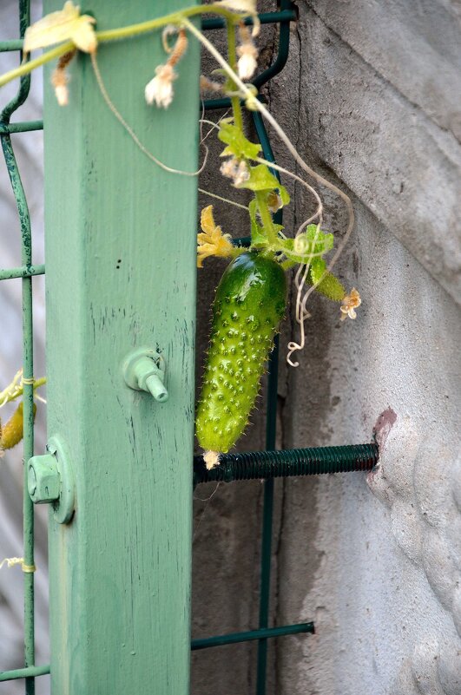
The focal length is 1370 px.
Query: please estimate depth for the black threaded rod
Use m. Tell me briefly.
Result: Somewhere near 0.650 meters.
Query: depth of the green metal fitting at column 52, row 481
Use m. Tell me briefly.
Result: It's 0.589 meters away.
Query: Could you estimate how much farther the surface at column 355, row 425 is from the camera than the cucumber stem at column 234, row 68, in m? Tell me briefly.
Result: The surface at column 355, row 425 is 0.126 meters farther back.
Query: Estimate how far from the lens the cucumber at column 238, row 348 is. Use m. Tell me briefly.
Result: Looks like 0.606 meters.
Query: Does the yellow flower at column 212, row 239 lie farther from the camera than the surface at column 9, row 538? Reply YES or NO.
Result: NO
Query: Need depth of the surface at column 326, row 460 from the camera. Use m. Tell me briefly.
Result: Looks like 0.658 meters.
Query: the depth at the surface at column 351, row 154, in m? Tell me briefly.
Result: 0.626 meters, roughly.
